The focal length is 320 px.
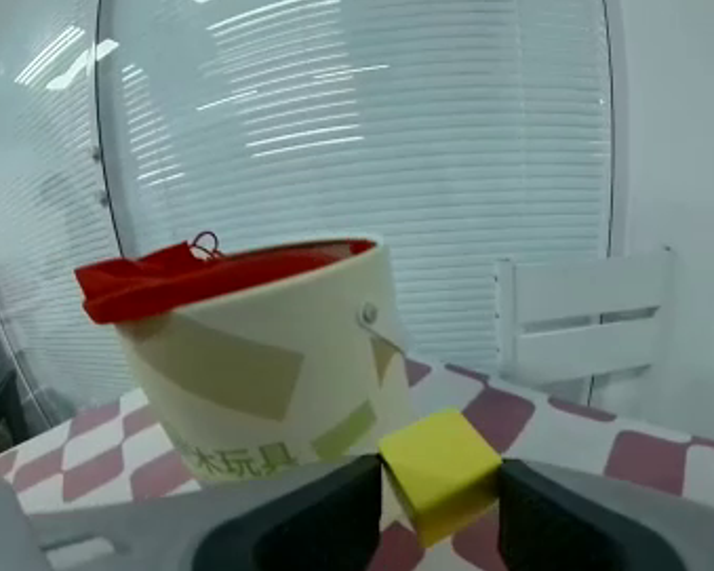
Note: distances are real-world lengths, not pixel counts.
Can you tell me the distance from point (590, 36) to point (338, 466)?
0.70 metres

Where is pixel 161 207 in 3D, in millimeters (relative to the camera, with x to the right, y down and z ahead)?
(-454, -178, 714)

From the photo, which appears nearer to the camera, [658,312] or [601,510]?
[601,510]

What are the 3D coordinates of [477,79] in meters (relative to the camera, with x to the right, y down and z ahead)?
(0.187, -0.362, 0.473)

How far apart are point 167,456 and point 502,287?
1.655 feet

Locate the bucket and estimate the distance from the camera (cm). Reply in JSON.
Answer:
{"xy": [251, 361], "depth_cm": 13.8}

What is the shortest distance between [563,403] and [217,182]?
0.72 m

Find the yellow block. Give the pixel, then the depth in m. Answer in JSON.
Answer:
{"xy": [441, 473], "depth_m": 0.096}

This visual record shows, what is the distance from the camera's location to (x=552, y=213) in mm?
497

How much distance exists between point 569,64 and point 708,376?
29.34 inches

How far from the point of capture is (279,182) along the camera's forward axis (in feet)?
2.05

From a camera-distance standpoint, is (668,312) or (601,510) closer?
(601,510)

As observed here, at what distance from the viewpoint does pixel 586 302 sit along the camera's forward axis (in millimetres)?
460

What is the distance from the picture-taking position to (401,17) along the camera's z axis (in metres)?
0.48

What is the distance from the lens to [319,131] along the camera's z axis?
57.7 cm

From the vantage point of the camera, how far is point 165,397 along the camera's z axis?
0.481 feet

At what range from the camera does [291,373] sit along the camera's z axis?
0.472 ft

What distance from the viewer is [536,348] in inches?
19.49

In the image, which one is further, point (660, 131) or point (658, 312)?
point (658, 312)
